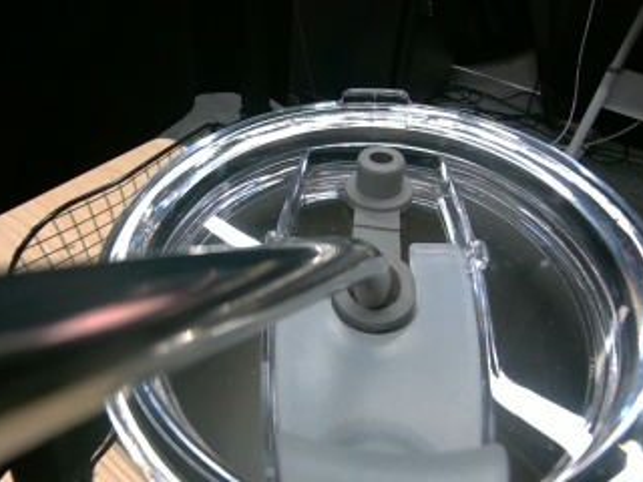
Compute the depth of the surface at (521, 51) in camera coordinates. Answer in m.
That's 1.964 meters.
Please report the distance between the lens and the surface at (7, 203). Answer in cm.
112.8 centimeters or so.
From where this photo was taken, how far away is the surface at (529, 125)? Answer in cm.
Maybe 191.5 centimeters.
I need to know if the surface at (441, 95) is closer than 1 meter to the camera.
No
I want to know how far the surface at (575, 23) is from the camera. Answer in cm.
About 161.6 centimeters.
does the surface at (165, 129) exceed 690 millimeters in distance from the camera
Yes
